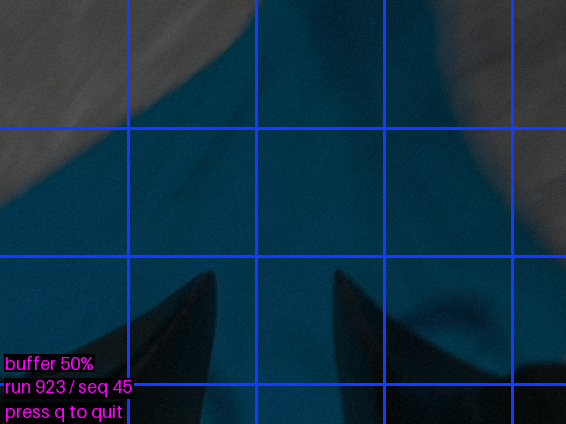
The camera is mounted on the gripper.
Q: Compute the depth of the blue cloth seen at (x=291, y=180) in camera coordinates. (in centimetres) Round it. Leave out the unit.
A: 24
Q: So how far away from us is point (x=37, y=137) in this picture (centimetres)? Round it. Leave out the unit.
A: 27
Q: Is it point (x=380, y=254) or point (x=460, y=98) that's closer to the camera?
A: point (x=460, y=98)
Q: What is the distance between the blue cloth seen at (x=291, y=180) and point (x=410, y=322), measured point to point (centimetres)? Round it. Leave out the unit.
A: 10
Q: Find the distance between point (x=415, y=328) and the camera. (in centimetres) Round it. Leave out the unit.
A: 26
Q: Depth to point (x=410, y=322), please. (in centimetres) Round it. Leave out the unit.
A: 26
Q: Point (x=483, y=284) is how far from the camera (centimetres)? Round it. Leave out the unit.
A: 24
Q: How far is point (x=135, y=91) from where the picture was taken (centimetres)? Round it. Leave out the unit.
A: 24
